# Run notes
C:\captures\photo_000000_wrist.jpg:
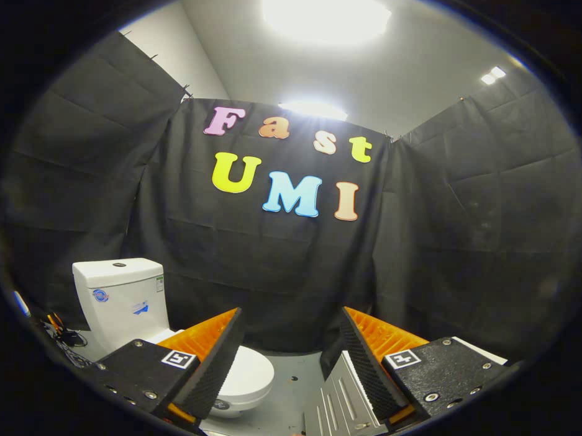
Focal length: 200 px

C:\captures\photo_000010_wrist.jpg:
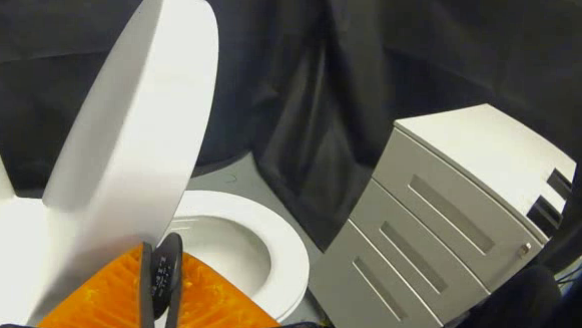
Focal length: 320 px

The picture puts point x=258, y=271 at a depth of 1.7 feet.
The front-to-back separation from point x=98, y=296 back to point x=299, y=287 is 1.2 feet.
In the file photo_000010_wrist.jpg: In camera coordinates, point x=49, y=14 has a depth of 2.2 feet.
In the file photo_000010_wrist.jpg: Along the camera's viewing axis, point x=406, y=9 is 3.1 feet out.
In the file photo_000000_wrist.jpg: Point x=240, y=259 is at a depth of 4.1 feet.
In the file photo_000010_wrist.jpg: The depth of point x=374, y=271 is 2.3 feet.
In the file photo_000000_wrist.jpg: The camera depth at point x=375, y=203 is 4.5 feet.
